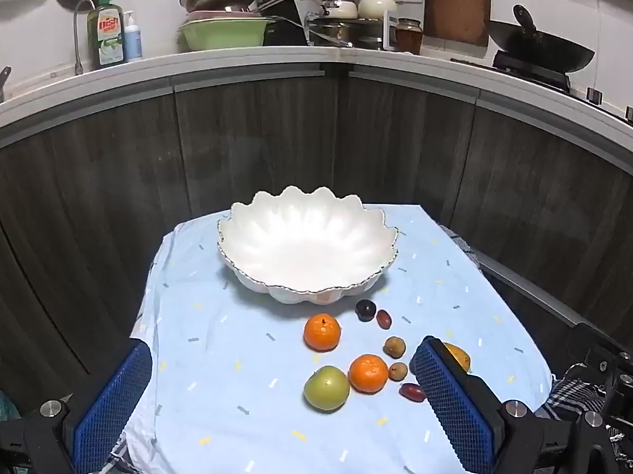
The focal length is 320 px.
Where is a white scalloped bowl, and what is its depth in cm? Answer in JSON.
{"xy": [294, 247], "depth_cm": 55.4}
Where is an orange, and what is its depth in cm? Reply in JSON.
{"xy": [369, 372], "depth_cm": 32.2}
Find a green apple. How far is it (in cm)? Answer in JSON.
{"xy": [326, 388], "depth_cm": 29.8}
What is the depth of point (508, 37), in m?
0.50
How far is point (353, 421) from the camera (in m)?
0.30
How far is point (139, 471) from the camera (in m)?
0.24
